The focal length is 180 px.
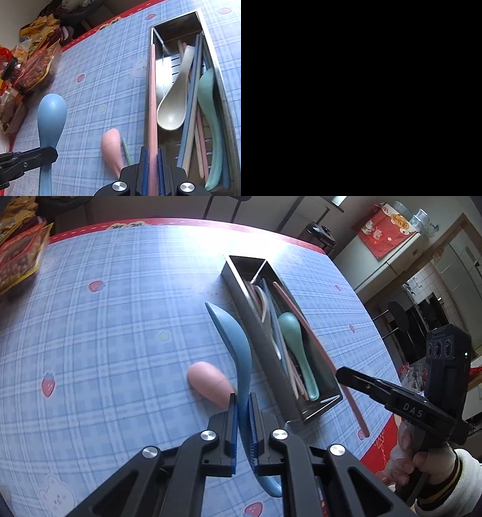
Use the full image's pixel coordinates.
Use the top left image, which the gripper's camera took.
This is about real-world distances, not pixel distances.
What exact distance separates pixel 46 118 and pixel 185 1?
1.234 feet

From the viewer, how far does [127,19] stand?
0.464 metres

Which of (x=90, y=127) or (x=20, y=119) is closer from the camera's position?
(x=90, y=127)

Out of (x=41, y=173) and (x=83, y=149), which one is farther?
(x=83, y=149)

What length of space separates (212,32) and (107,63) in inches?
9.00

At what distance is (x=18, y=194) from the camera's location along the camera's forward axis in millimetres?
379

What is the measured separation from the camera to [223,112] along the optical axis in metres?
0.158

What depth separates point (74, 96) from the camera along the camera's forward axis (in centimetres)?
41.4

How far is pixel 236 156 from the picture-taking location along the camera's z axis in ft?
0.409

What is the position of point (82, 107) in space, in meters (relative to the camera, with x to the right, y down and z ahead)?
(-0.079, 0.019, 0.369)

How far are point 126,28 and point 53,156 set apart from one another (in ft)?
1.182

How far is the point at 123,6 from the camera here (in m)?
1.177

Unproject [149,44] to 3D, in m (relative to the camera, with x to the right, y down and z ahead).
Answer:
(0.044, -0.085, 0.277)

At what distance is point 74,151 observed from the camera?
31.7cm

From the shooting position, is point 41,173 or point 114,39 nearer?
point 41,173

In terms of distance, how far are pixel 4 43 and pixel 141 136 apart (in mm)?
1032

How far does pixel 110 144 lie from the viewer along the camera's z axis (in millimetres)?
248

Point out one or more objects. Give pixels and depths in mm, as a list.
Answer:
- pink chopstick [152,115]: 144 mm
